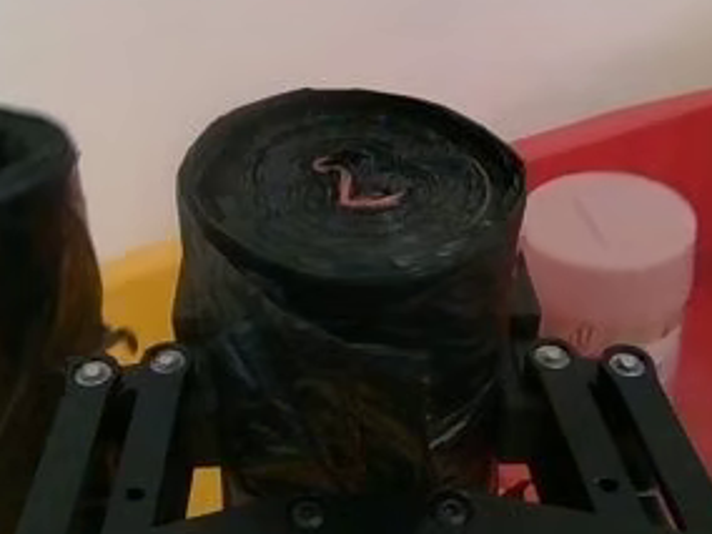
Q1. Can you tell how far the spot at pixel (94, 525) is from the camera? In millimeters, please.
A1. 137

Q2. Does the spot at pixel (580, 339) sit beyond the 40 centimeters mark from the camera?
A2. Nope

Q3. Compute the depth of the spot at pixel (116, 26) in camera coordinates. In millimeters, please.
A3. 346

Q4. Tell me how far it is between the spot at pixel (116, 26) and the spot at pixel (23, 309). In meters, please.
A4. 0.196

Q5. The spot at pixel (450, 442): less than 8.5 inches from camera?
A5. Yep

